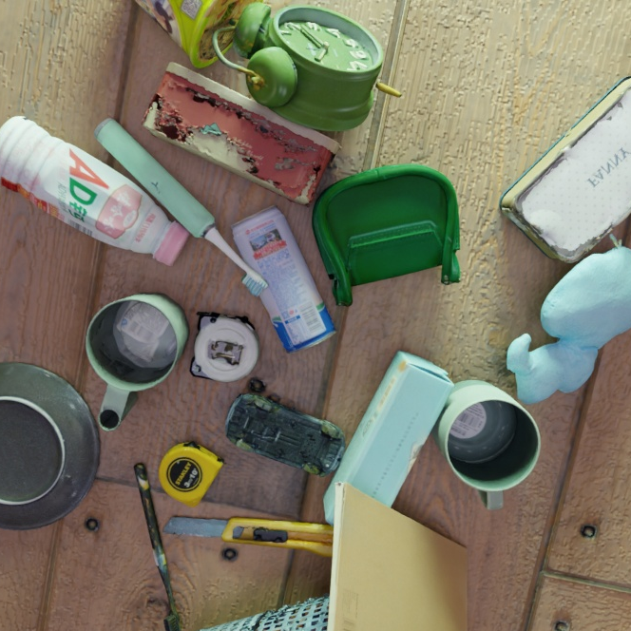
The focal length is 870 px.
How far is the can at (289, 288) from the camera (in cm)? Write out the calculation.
Endpoints: (253, 215), (313, 346)
Real size ≈ 13.7 cm
Size in the image = sqrt((313 - 253)^2 + (346 - 215)^2) = 144 px
Depth = focal length * real size / size in the image = 870 * 13.7 / 144 = 82.8 cm
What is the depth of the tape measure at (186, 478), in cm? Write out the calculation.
Endpoints: (205, 447), (172, 498)
Real size ≈ 6.1 cm
Size in the image = sqrt((205 - 172)^2 + (498 - 447)^2) = 61 px
Depth = focal length * real size / size in the image = 870 * 6.1 / 61 = 87.0 cm
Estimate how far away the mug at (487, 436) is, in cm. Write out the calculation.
Endpoints: (445, 403), (528, 475)
Real size ≈ 10.2 cm
Size in the image = sqrt((528 - 445)^2 + (475 - 403)^2) = 110 px
Depth = focal length * real size / size in the image = 870 * 10.2 / 110 = 80.7 cm
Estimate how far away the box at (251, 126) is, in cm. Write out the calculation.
Endpoints: (155, 91), (325, 171)
Real size ≈ 17.1 cm
Size in the image = sqrt((325 - 155)^2 + (171 - 91)^2) = 188 px
Depth = focal length * real size / size in the image = 870 * 17.1 / 188 = 79.1 cm
